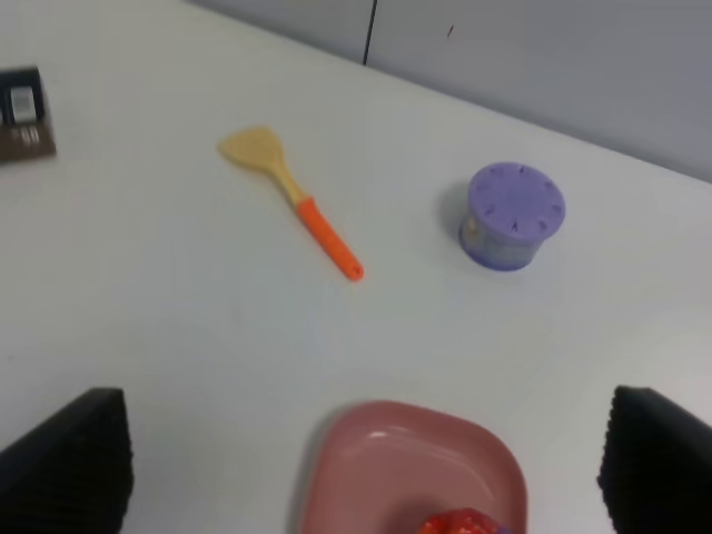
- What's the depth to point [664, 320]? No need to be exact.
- ~526 mm
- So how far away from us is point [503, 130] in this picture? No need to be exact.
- ~624 mm
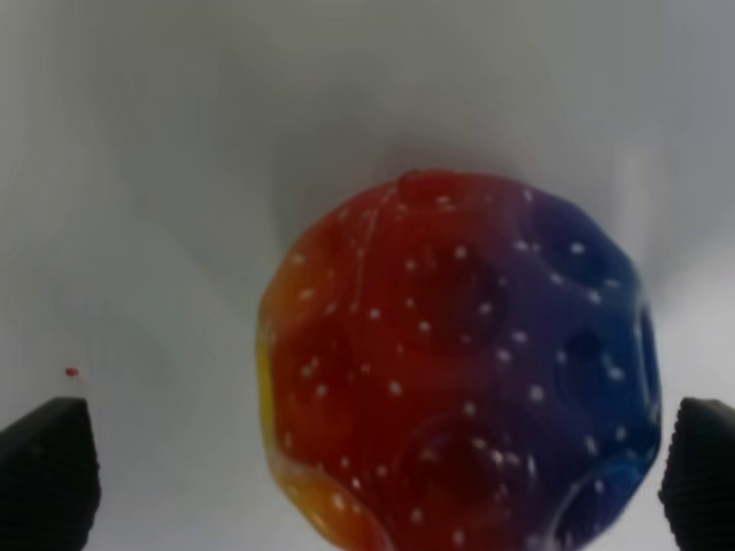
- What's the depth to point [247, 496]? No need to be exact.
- ~163 mm
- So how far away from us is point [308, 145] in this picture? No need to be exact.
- ~140 mm
